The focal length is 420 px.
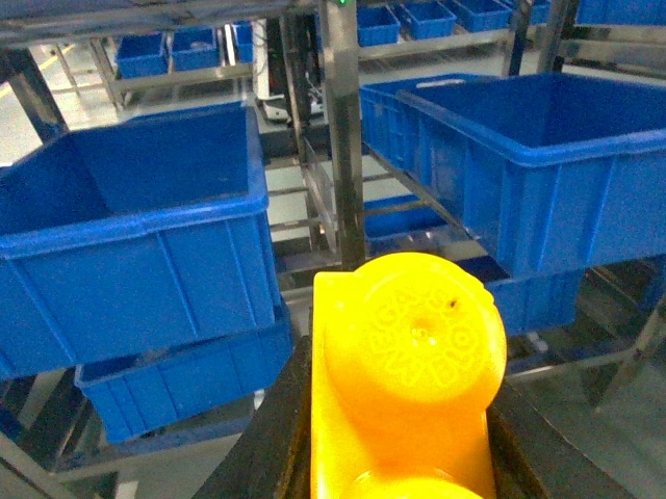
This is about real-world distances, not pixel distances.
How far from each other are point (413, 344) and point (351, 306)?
0.038 feet

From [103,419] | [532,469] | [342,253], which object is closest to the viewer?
[532,469]

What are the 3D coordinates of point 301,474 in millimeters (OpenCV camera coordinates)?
(-7, 37, 71)

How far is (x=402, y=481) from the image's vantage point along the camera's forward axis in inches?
2.53

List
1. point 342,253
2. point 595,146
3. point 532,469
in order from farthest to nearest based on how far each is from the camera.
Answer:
point 342,253 > point 595,146 > point 532,469

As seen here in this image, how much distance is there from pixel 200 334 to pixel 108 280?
4.39 inches

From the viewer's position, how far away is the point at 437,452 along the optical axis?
0.226 ft

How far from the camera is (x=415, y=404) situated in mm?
63

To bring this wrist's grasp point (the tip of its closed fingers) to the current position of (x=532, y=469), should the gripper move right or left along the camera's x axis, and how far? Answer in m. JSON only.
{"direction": "right", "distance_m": 0.019}

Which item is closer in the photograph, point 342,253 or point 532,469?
point 532,469

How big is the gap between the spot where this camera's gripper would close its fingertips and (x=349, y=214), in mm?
494

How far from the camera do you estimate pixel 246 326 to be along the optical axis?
48.1 cm

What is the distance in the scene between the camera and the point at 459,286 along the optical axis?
70 millimetres

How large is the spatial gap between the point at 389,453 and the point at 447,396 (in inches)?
0.58

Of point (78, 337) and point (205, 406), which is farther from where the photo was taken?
point (205, 406)

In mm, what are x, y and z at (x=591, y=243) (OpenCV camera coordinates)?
(301, -16, 506)

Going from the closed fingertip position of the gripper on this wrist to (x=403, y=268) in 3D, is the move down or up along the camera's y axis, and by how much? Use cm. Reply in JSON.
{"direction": "up", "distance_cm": 2.1}

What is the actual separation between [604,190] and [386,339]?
1.653 ft

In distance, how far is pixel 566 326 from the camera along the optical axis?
1.121 m

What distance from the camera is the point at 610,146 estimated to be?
0.431m

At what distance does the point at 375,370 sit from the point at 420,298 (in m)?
0.014

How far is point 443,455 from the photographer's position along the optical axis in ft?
0.228

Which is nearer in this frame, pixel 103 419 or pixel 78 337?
pixel 78 337

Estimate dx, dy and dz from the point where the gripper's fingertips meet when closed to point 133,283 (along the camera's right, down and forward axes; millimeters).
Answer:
(-217, 3, 322)

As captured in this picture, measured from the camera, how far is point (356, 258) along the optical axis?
633mm

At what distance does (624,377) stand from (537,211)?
0.872 m

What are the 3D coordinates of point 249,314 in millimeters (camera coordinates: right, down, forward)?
(-103, 64, 471)
